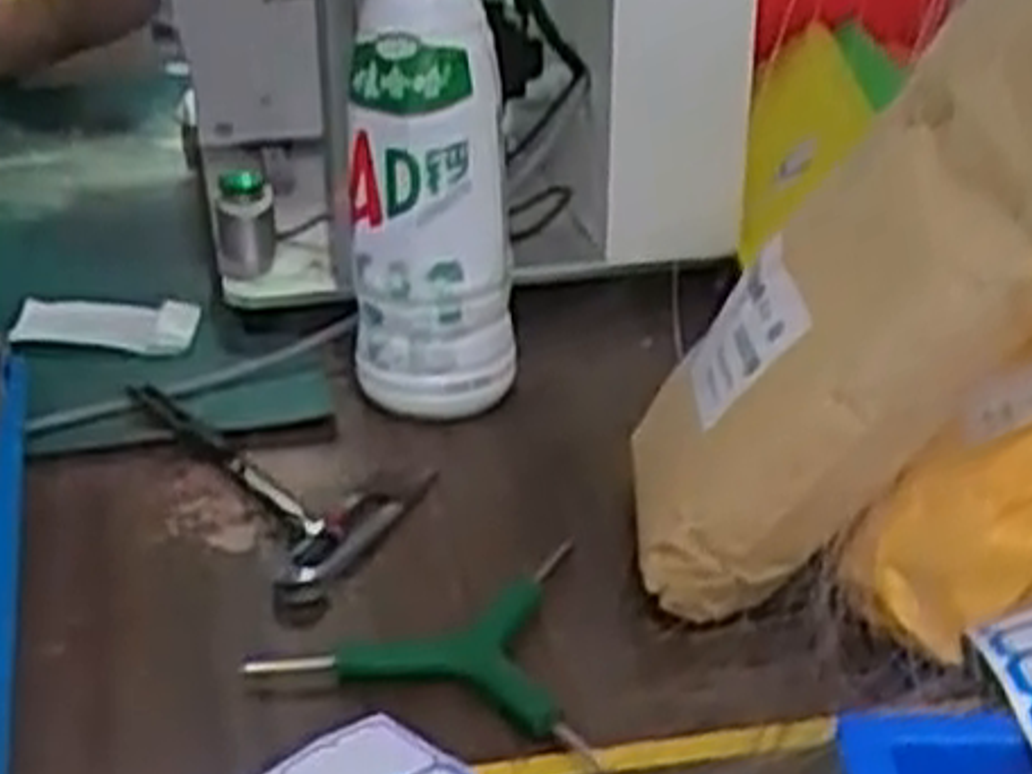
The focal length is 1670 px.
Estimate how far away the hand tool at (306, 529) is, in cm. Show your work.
Opposite edges: (128, 389), (435, 482)
Physical span across the view: about 12.3 cm
Apparent span = sqrt((435 - 128)^2 + (482 - 389)^2) = 321 px
Distance from the camera = focal length * physical span / apparent span = 1670 * 12.3 / 321 = 64.0 cm
